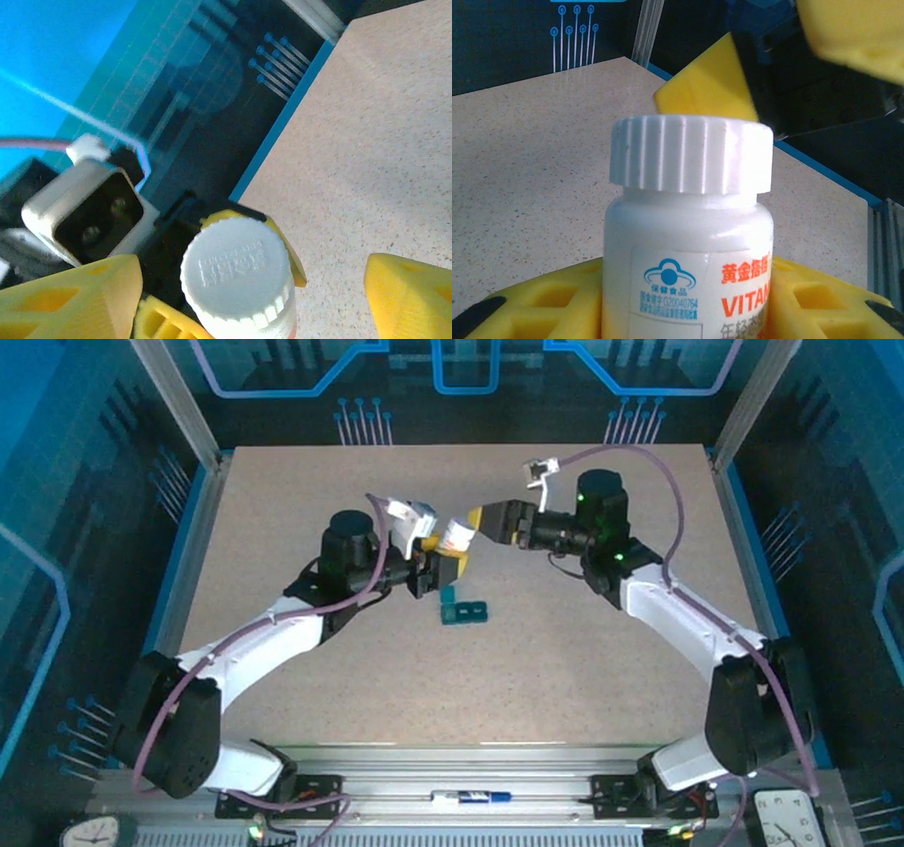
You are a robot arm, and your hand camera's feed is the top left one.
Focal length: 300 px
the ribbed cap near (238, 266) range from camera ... 4.3in
